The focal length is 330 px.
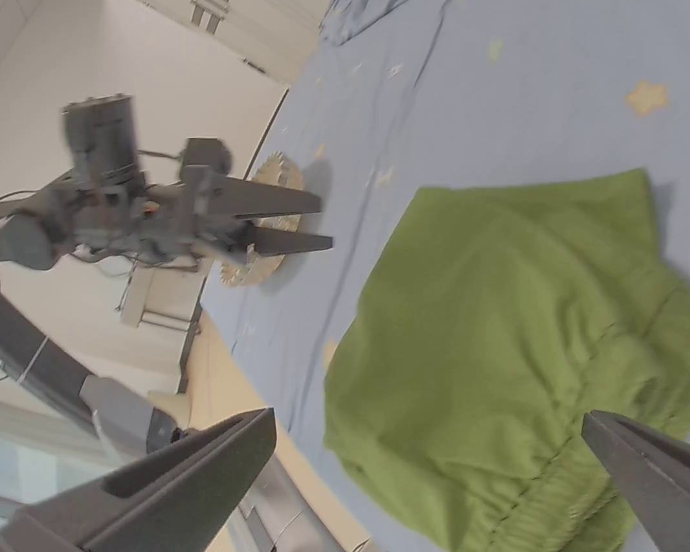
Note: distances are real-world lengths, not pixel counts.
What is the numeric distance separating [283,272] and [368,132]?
291 millimetres

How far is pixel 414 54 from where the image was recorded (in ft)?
1.638

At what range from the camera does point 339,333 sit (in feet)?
1.360

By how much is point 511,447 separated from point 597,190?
0.593 ft

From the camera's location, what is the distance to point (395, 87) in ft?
1.672

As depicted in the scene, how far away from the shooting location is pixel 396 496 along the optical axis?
223 mm

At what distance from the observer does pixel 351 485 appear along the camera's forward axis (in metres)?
0.316

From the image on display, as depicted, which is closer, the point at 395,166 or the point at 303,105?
the point at 395,166

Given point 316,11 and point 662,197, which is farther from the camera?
point 316,11

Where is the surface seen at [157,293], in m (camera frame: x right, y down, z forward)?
(-1.855, 0.181, 3.203)

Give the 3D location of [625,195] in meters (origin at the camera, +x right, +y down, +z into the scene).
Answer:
(0.179, -0.051, 0.163)

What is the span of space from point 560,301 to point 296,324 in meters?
0.406

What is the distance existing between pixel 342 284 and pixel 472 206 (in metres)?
0.228

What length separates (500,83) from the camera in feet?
1.010

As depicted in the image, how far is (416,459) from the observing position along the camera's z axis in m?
0.220

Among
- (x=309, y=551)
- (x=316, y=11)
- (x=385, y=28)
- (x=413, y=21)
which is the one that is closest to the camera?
(x=309, y=551)

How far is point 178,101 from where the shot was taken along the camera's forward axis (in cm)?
297.5

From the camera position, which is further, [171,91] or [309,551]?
[171,91]

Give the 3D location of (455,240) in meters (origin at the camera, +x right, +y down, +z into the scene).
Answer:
(0.088, -0.029, 0.258)

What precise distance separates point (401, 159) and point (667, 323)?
363mm

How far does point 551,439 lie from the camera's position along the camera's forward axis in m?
0.164

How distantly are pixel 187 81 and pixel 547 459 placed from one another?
3.838 m

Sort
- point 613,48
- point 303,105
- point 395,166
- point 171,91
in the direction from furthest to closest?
point 171,91, point 303,105, point 395,166, point 613,48
